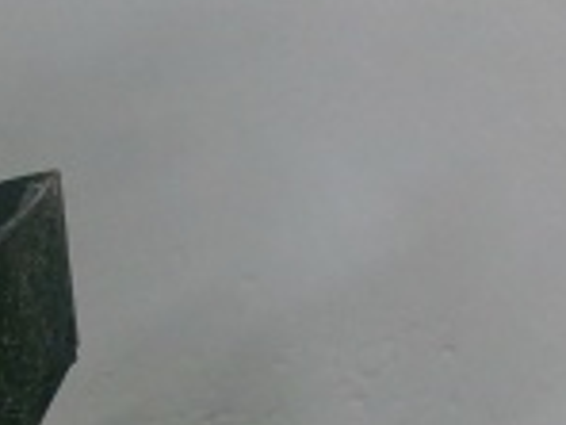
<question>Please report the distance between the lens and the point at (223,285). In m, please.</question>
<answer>0.152 m</answer>
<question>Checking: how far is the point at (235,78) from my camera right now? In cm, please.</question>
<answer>17.6 cm</answer>
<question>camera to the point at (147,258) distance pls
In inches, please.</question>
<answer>6.0 in</answer>
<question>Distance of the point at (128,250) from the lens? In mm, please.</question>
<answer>153 mm</answer>
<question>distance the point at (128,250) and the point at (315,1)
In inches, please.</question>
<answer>2.9 in</answer>
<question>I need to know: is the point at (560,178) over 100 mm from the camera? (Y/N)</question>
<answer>Y</answer>
